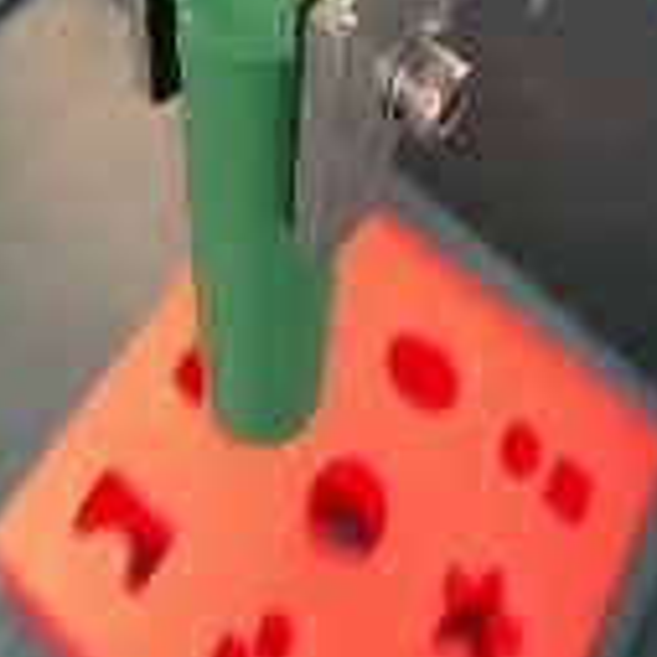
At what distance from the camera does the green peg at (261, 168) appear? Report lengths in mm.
About 135 mm
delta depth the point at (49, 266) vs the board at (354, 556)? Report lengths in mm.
About 98 mm
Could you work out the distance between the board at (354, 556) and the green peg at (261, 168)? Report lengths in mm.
About 251 mm
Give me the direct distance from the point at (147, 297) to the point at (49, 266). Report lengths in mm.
About 62 mm
